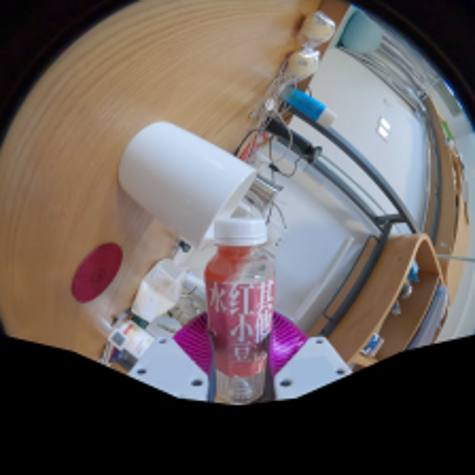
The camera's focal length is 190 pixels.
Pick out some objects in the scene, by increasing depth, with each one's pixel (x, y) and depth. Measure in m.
- white cylindrical container: [185, 181]; 0.103 m
- dark red round coaster: [98, 270]; 0.157 m
- blue and white tube: [306, 104]; 0.279 m
- white plastic package: [130, 338]; 0.329 m
- white plastic package: [162, 287]; 0.345 m

